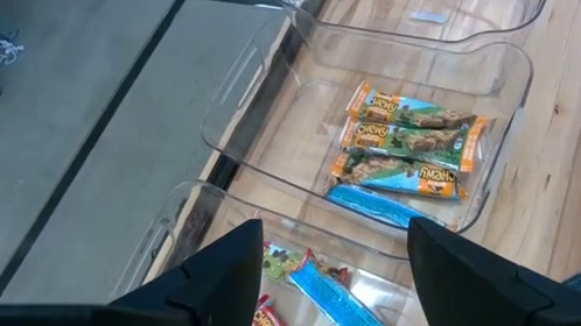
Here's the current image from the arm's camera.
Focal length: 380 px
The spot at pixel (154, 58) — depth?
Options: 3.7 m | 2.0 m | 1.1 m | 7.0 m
2.0 m
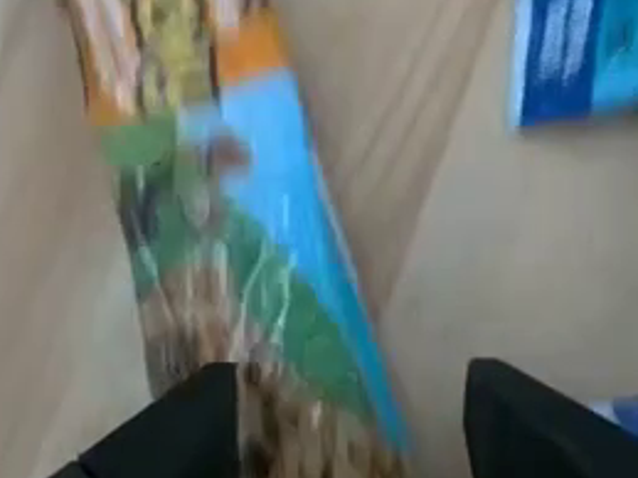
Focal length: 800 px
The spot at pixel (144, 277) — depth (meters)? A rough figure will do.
0.1 m
